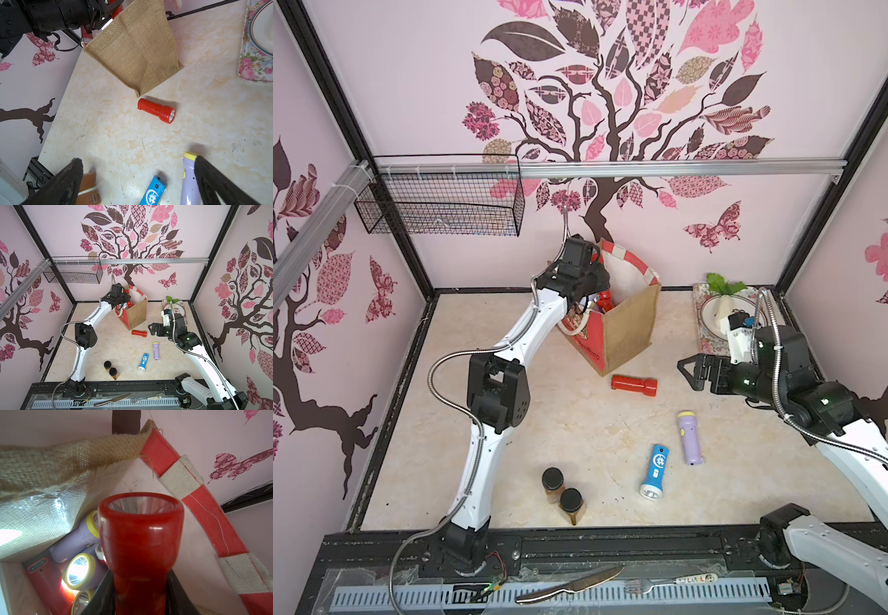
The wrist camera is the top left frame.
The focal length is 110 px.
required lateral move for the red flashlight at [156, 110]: right
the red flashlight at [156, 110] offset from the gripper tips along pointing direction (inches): 9.0
